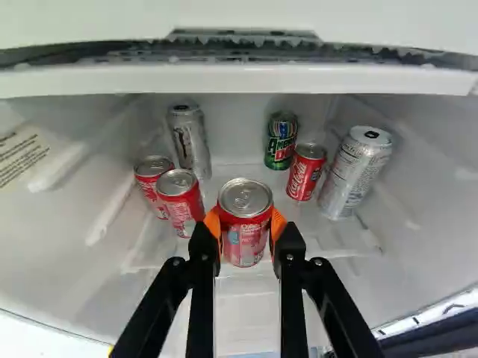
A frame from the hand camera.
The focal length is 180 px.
If you measured straight from the tall silver can at (191, 145) to the small red can at (306, 173) with a ruler, what would you get? A rough figure will do. around 217 mm
To pick up the small red can at (306, 173), how wide is it across? A rough figure will do. around 57 mm
What's the span of the small red can at (306, 173) along its longest direction? A rough figure will do. around 119 mm
Can you measure the upright drink can at (245, 233) to the green can at (281, 142)? A rough figure will do. around 259 mm
What's nearer the camera in this picture, the upright drink can at (245, 233) or the large silver can at (354, 174)? the upright drink can
Which lies at a shorter distance from the camera: the tall silver can at (191, 145) or the green can at (281, 142)? the tall silver can
